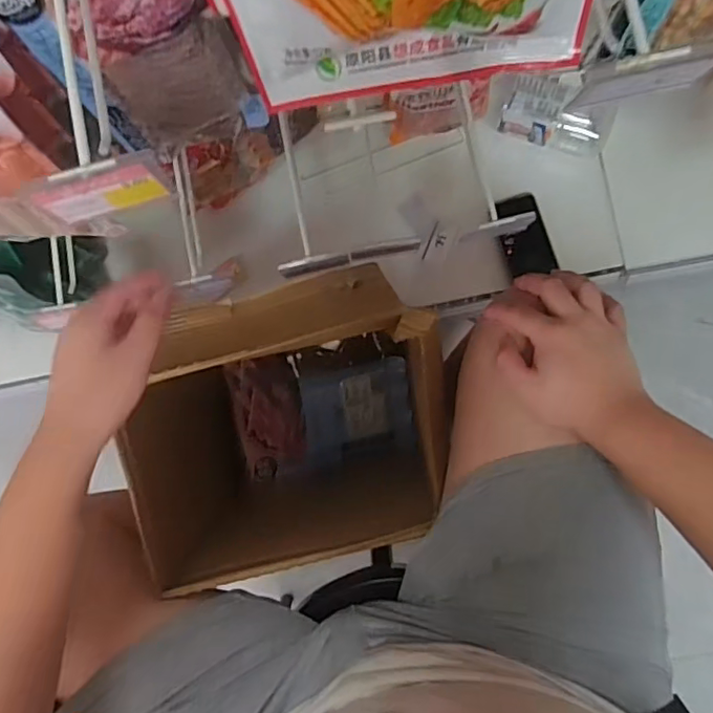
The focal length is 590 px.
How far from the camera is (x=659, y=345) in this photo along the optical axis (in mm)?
1133

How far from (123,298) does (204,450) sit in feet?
1.417

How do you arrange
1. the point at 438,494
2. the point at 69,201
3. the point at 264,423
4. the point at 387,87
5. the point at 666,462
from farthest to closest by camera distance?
the point at 264,423 > the point at 438,494 > the point at 666,462 > the point at 69,201 > the point at 387,87

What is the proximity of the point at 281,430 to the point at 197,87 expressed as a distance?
0.511 metres

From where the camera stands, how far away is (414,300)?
40.33 inches

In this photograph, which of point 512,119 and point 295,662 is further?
point 512,119

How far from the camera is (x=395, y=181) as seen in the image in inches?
38.24

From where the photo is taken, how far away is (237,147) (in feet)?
2.769

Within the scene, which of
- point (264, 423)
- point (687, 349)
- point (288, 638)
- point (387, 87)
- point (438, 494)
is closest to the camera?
point (387, 87)

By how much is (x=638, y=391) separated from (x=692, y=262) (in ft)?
2.277

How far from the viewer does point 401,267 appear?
101.5 centimetres

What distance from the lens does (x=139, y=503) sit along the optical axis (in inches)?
23.35

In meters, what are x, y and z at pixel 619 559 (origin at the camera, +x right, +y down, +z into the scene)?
(0.224, 0.173, 0.499)

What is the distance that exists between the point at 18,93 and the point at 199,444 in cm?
52.6

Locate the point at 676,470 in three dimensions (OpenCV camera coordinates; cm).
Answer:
(23.0, 8.2, 42.0)

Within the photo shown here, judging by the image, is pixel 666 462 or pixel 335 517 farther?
pixel 335 517

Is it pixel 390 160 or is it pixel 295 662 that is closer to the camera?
pixel 295 662

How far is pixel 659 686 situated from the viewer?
18.82 inches

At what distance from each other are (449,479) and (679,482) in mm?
243

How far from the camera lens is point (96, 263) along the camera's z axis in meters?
1.019

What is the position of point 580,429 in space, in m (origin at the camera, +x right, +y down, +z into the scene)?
(0.186, 0.061, 0.487)

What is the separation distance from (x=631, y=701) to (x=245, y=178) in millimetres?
818

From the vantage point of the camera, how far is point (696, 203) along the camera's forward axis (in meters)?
1.012
